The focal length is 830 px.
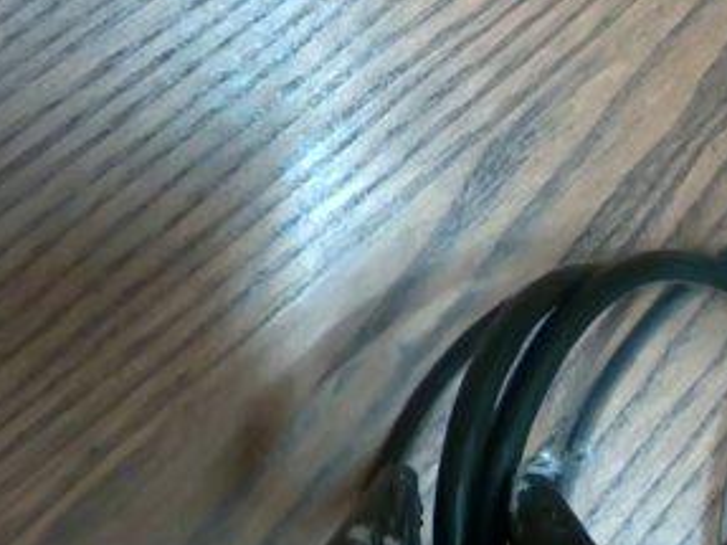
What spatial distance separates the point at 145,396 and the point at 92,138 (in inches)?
1.73

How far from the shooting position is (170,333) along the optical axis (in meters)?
0.15

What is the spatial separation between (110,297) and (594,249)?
0.09 m

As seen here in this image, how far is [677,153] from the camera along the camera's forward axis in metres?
0.16

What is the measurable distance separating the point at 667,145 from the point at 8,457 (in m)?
0.13

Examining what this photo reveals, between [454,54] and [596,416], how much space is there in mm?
77

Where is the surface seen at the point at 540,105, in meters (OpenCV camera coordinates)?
(0.034, -0.032, 0.155)

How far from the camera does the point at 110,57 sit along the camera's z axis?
140 mm

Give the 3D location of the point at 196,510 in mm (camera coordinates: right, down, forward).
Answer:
(-28, 41, 149)

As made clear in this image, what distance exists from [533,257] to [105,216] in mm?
77

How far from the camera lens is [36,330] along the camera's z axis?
14.2 cm

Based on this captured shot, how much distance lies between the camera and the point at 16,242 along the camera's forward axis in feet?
0.46

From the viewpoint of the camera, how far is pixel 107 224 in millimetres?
142

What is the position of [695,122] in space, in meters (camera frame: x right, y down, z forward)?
(0.069, -0.031, 0.161)

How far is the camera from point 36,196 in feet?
0.46

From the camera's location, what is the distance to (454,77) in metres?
0.15

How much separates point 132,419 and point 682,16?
5.09 inches

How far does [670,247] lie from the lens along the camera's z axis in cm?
16.3
